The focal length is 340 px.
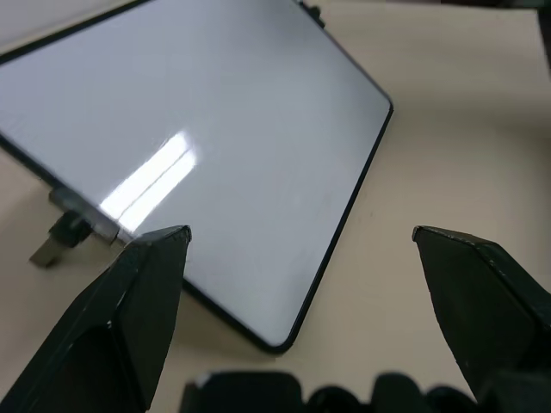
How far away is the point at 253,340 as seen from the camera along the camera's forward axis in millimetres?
168

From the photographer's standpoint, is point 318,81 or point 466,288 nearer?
point 466,288

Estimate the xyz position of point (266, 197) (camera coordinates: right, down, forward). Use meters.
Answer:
(-0.005, -0.006, 0.205)

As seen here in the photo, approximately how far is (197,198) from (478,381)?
144 mm

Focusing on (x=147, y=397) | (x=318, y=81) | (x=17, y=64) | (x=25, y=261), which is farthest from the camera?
(x=318, y=81)

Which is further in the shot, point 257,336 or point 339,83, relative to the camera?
point 339,83

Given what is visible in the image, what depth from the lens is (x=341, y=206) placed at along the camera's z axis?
237 mm

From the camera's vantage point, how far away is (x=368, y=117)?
11.75 inches

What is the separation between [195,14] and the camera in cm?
23.4

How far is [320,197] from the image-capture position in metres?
0.230

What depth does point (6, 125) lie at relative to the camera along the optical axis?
142mm

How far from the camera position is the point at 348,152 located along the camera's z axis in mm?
264

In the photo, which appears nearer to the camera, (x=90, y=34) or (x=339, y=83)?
(x=90, y=34)

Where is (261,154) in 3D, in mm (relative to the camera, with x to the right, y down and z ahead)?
(-9, -34, 216)

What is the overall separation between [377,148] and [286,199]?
0.121m

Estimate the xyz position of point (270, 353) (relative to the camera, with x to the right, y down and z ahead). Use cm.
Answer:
(-0.2, 7.4, 17.1)

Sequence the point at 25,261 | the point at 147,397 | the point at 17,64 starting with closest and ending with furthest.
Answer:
the point at 147,397 < the point at 17,64 < the point at 25,261

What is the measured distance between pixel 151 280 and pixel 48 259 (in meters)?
0.170

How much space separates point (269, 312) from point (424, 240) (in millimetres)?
102

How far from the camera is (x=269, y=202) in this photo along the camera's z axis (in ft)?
0.675

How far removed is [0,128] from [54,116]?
0.070ft

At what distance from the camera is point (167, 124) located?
0.187m

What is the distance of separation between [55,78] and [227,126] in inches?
3.60
